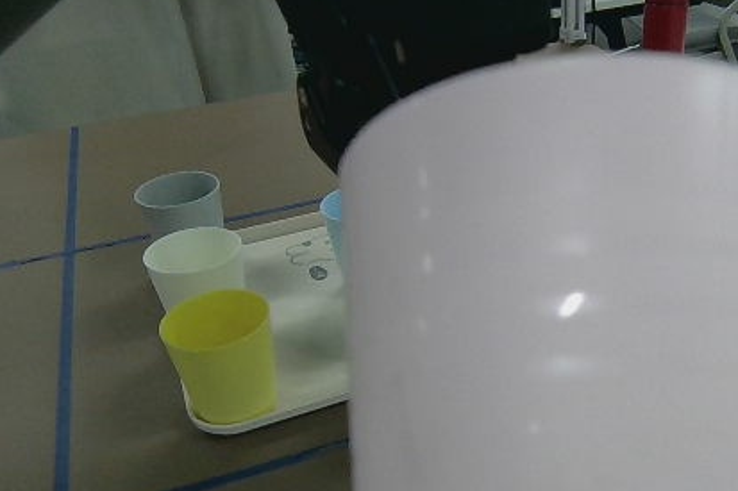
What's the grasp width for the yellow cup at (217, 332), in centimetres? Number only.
6.7
